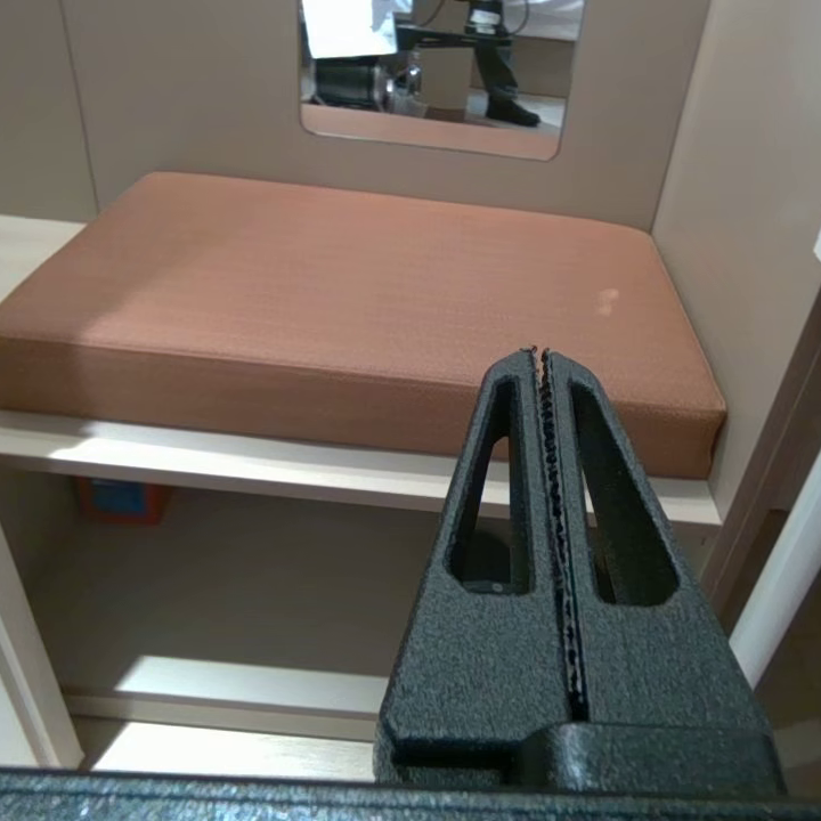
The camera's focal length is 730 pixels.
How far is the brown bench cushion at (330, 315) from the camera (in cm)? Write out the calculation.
True size: about 66.4 cm
Endpoints: (22, 283), (701, 354)
Size in the image = sqrt((701 - 22)^2 + (354 - 283)^2) = 683 px
Depth = focal length * true size / size in the image = 730 * 66.4 / 683 = 71.0 cm
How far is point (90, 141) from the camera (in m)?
0.962
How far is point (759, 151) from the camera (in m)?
0.667
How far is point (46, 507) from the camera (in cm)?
94.4
